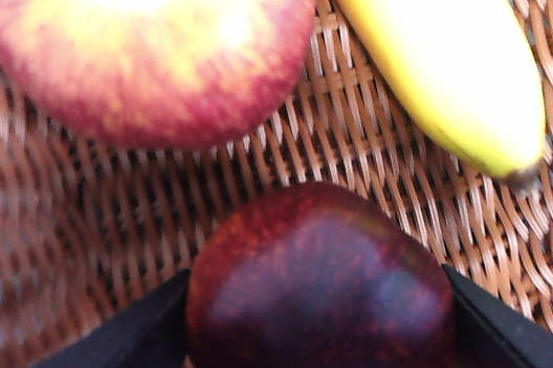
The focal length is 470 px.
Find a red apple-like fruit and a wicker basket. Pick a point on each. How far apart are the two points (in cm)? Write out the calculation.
Red apple-like fruit: at (321, 317), depth ≈ 8.9 cm
Wicker basket: at (85, 223), depth ≈ 14.0 cm
Gap in the image plane ≈ 7.0 cm
Depth gap = 14.0 − 8.9 = 5.1 cm
Distance = √(gap in the image plane² + depth gap²) = √(7.0² + 5.1²) = 8.7 cm
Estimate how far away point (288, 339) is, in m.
0.089
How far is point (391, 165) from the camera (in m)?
0.156
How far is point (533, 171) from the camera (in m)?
0.126
